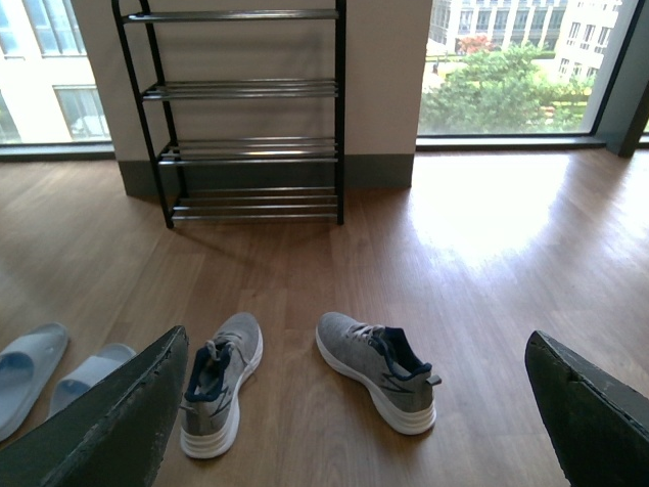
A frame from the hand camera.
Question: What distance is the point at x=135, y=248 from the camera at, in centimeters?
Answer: 105 cm

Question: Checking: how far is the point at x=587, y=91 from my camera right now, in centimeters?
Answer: 170 cm

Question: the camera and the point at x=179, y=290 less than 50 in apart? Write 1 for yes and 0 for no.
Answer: 1

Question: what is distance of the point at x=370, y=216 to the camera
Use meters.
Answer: 1.19 m

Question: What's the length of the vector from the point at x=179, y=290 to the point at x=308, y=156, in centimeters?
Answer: 61 cm

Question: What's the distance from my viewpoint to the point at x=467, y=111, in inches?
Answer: 68 in

